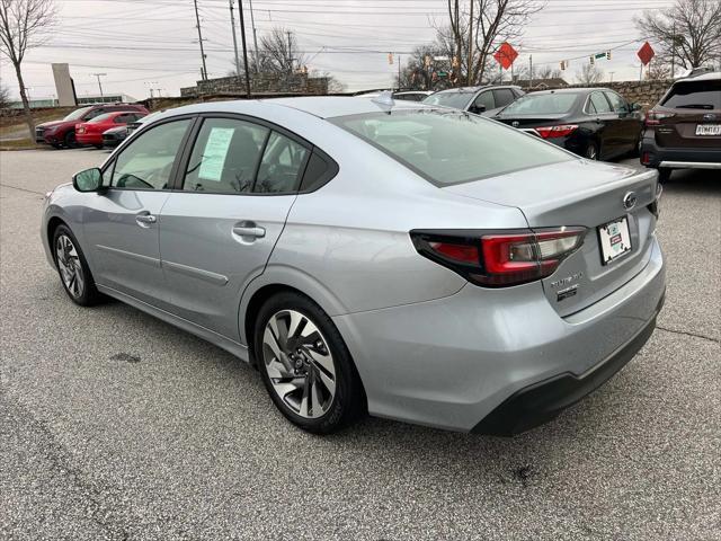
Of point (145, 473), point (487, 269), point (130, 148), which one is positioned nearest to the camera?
point (487, 269)

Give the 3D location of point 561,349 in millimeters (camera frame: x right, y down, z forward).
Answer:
(708, 279, 2049)

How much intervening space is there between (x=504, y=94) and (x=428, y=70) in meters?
52.2

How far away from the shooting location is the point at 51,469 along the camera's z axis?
2537 millimetres

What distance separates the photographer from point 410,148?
263cm

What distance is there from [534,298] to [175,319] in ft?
7.27

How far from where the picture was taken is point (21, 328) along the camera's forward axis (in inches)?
167

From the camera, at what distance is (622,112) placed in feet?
33.4

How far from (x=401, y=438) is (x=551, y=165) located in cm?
146

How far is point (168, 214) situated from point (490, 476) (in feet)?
7.00

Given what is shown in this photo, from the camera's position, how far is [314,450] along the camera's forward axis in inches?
103

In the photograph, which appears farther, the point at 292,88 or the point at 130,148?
the point at 292,88

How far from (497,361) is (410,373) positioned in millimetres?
350

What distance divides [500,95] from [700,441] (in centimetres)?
1026

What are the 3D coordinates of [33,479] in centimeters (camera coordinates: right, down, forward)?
(-139, 89, 247)

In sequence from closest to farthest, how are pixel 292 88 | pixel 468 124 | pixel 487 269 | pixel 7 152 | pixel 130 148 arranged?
pixel 487 269
pixel 468 124
pixel 130 148
pixel 7 152
pixel 292 88

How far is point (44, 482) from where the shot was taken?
245cm

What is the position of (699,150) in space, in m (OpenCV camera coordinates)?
(4.33, -1.54, 7.45)

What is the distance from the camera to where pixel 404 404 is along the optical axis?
2250 millimetres

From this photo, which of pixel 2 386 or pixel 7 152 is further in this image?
pixel 7 152

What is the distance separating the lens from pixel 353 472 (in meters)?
2.46

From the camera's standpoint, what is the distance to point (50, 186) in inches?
487

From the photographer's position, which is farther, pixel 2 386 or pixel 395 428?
pixel 2 386
